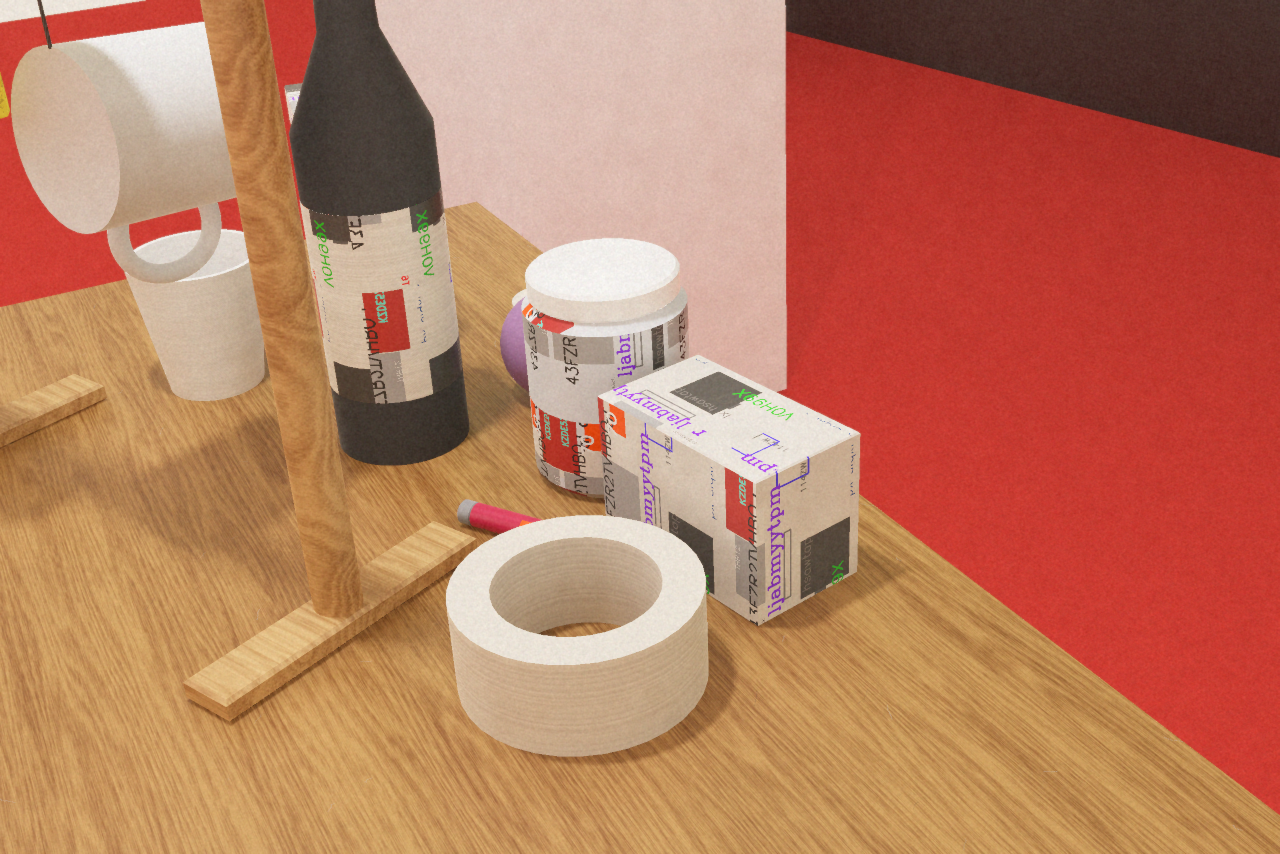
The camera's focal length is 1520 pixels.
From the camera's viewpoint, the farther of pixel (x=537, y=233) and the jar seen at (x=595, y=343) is pixel (x=537, y=233).
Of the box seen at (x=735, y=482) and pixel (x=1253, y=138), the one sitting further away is pixel (x=1253, y=138).
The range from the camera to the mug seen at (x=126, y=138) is 67.5 centimetres.
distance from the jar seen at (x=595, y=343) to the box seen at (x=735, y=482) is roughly 12.5 centimetres
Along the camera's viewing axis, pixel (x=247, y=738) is 66.0 centimetres out.
